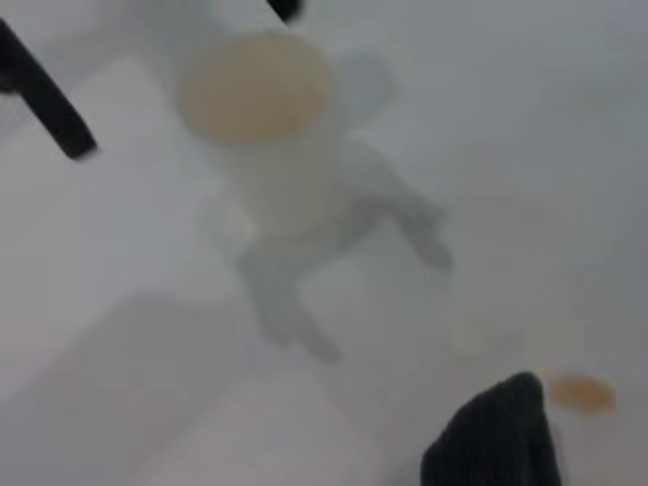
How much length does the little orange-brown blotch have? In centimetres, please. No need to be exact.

3 centimeters

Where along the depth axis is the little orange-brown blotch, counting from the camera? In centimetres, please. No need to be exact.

27 centimeters

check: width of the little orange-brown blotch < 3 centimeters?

yes

